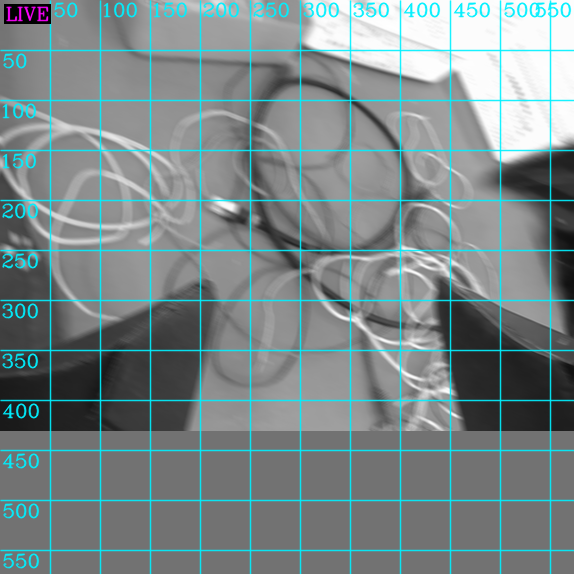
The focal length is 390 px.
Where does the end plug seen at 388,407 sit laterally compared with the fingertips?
2.3 inches right
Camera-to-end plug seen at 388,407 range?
13.4 inches
